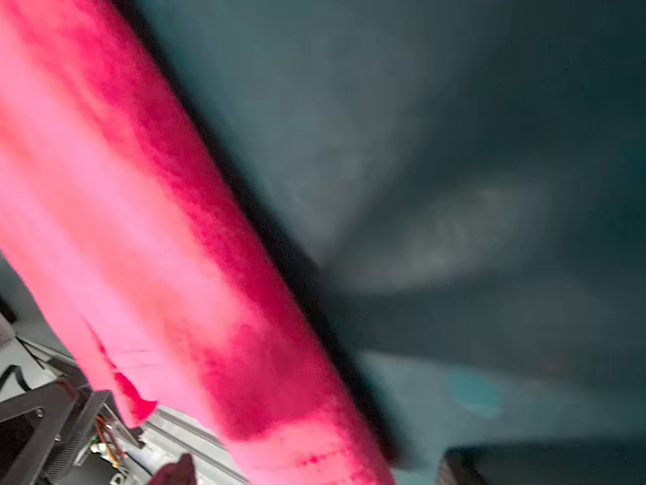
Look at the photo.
Depth reading at pixel (129, 254) in centimeters?
about 10.1 cm
Tell me the distance between the camera and pixel (562, 467). Give it in centimeters.
about 7.7 cm
What's the depth of pixel (369, 455) in this frame in centimeters?
about 10.0 cm
How much distance separates the camera from pixel (7, 351) in centimeters?
about 46.5 cm
Pixel (397, 179) from pixel (369, 455), distance in centimeters?
about 6.5 cm
How far does pixel (397, 179) lie from the point of view of this shot in centimeters?
about 6.5 cm
Let me know the depth of pixel (205, 161). Give it in centimeters.
about 8.5 cm
Depth estimate for pixel (643, 452), please. Give it in centimeters.
about 6.7 cm
